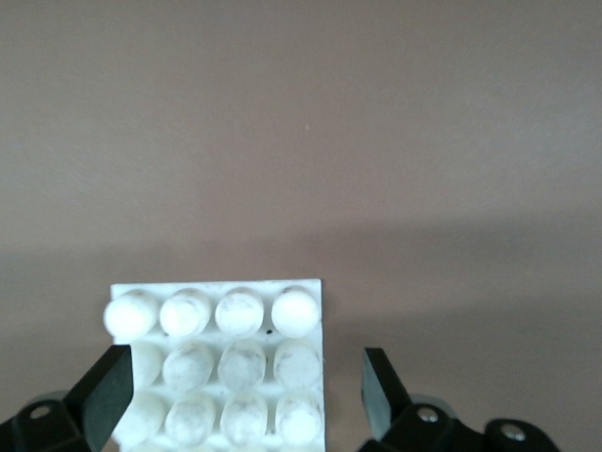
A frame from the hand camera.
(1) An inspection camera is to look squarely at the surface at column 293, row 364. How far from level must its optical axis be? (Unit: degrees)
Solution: Roughly 88°.
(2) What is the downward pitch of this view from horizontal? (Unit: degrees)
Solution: Roughly 86°.
